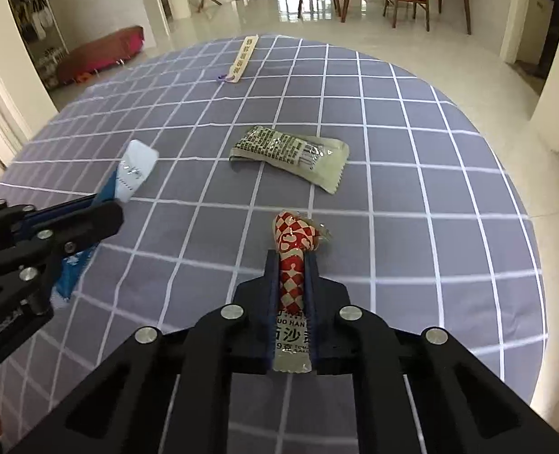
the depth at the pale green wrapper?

About 16.2 cm

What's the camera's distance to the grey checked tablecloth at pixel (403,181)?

About 15.2 cm

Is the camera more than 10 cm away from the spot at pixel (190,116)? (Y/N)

Y

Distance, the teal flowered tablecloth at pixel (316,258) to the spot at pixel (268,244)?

I can't see the teal flowered tablecloth here.

